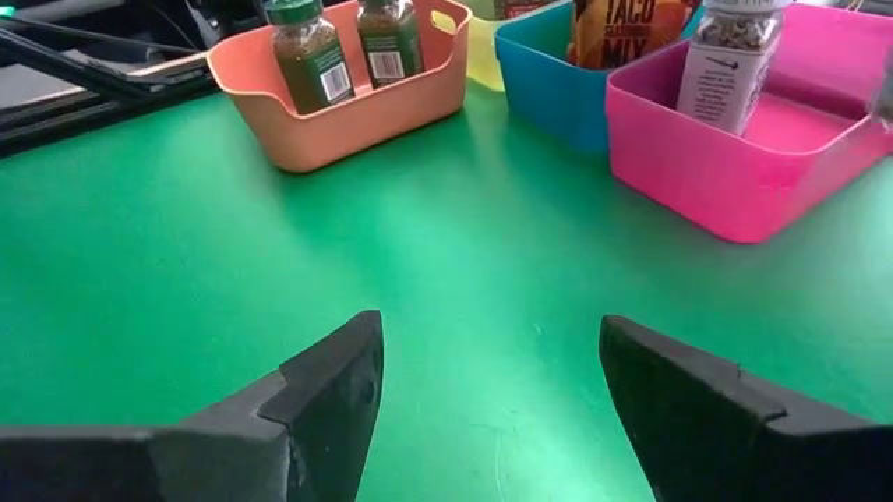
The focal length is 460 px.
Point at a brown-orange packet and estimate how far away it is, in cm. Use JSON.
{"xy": [613, 28], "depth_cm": 34.1}
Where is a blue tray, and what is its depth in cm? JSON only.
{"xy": [560, 70], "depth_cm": 31.6}
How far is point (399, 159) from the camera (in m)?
0.37
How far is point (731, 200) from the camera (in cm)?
24.5
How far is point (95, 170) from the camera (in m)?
0.43
